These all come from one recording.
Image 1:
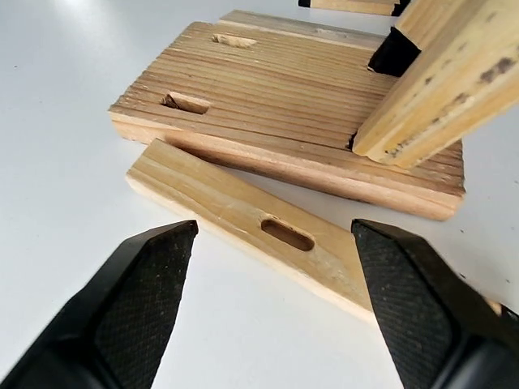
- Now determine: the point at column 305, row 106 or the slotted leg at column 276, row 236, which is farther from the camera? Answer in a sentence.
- The more distant is the point at column 305, row 106.
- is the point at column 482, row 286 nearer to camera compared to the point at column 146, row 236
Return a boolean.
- False
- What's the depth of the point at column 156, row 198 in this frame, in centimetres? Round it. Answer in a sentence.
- I'd estimate 16 cm.
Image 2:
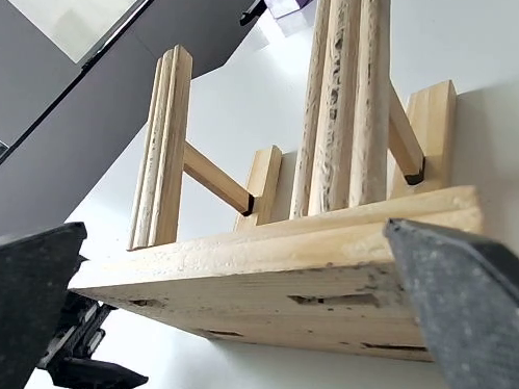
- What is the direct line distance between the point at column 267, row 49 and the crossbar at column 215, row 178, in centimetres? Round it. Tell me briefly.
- About 52 cm, straight-line.
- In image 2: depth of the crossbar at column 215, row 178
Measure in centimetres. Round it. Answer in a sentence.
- I'd estimate 29 cm.
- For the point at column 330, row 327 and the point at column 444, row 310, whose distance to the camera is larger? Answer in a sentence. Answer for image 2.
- That's the point at column 330, row 327.
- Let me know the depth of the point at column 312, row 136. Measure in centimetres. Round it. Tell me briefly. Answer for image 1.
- About 17 cm from the camera.
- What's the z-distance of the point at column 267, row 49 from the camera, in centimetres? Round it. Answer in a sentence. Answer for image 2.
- It's 71 cm away.
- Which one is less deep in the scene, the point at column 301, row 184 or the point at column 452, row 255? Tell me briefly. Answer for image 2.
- The point at column 452, row 255, it seems.
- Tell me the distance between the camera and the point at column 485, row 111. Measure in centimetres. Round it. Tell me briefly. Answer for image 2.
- Depth: 27 cm.
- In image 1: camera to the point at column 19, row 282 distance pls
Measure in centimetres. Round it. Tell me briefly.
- Roughly 15 cm from the viewpoint.
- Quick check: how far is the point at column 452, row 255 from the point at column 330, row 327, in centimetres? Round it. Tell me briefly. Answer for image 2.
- Somewhere around 13 cm.
